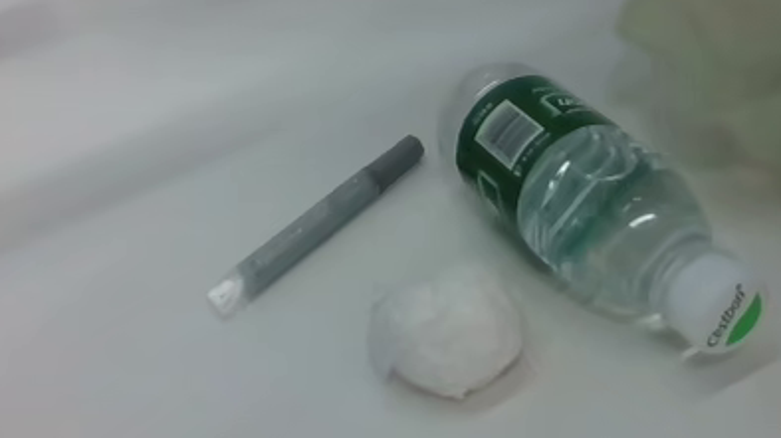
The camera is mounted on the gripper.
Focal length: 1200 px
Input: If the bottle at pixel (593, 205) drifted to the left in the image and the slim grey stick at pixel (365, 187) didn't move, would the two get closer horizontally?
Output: yes
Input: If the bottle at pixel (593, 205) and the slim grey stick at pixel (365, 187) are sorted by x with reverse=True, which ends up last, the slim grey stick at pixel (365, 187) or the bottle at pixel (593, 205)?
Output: the slim grey stick
